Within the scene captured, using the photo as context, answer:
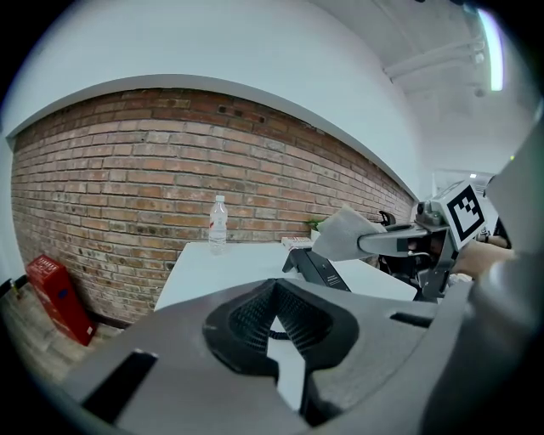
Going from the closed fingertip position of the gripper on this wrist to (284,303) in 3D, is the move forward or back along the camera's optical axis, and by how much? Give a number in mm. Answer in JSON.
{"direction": "back", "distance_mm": 18}

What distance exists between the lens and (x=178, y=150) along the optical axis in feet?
1.441

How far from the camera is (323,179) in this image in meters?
0.755

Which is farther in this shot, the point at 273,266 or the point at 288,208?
the point at 288,208

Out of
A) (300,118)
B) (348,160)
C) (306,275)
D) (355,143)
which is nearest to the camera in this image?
(306,275)

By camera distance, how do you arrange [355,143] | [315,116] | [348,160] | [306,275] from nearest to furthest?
[306,275] → [315,116] → [355,143] → [348,160]

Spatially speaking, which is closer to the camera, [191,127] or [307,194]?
[191,127]

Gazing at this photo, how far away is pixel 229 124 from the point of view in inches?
19.62

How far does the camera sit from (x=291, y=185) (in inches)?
26.62

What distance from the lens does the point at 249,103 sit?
0.504 m

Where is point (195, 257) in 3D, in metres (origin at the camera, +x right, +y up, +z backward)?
(-0.290, -0.148, -0.420)

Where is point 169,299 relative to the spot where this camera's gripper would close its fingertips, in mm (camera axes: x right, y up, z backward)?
(-243, -133, -103)

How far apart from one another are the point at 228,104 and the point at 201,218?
1.808 feet

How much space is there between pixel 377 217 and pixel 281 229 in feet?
3.754

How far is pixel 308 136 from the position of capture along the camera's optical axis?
0.660 metres

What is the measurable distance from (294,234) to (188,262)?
0.554 m

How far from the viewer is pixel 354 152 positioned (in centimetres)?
82.7

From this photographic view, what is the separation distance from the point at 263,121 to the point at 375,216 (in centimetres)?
130.5

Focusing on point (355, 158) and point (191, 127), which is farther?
point (355, 158)

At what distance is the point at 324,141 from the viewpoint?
2.321ft

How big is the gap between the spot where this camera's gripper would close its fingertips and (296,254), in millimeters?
274

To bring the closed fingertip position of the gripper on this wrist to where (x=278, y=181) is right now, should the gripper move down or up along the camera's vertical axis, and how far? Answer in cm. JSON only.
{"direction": "up", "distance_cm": 23.7}

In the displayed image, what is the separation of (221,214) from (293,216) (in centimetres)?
40.7

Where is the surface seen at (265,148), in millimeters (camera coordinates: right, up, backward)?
(-40, 338, -585)

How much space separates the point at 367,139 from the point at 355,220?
86.9cm

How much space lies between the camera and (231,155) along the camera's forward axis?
532mm

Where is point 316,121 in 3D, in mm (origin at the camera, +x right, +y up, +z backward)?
(223, 501, -560)
